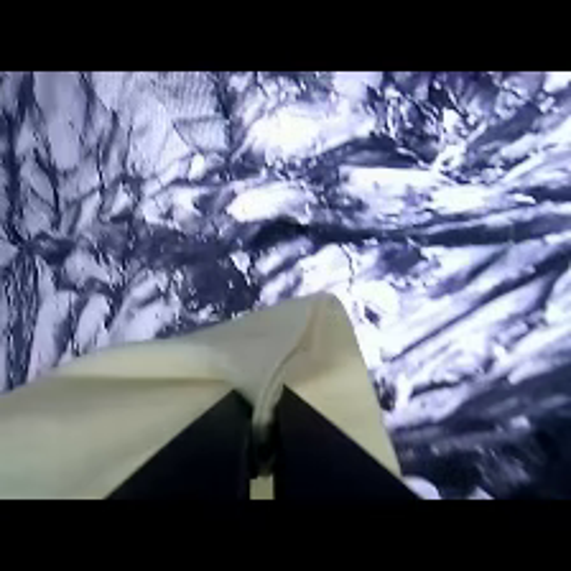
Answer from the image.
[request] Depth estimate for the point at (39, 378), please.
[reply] I'd estimate 0.298 meters.
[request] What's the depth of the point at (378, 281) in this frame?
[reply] I'd say 0.236 meters.
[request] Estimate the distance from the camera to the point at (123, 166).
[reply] Looks like 0.270 meters.
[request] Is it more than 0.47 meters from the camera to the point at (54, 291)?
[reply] No.
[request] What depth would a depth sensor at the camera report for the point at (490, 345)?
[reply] The camera is 0.225 meters from the point at (490, 345).
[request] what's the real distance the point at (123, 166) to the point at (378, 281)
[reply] Straight line: 0.128 meters.
